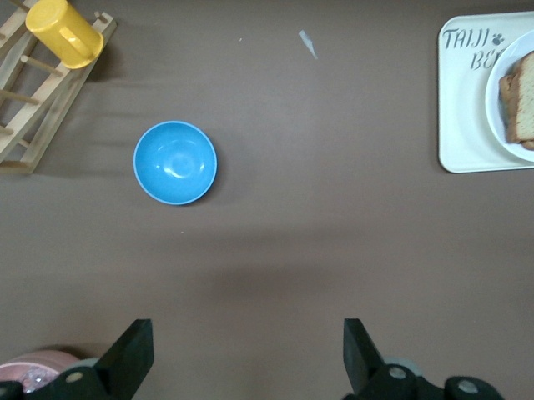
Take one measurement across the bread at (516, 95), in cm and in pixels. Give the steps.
Actual size ~ 12.9 cm
Edge pixels: (516, 64), (516, 142)
Apparent size = 142 - 64 = 78 px
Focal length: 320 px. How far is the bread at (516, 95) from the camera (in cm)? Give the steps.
Distance = focal length * actual size / apparent size = 320 * 12.9 / 78 = 52.9 cm
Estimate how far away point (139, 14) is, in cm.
54.4
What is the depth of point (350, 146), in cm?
57.3
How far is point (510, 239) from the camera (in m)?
0.59
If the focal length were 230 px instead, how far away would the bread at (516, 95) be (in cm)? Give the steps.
Distance = focal length * actual size / apparent size = 230 * 12.9 / 78 = 38.0 cm
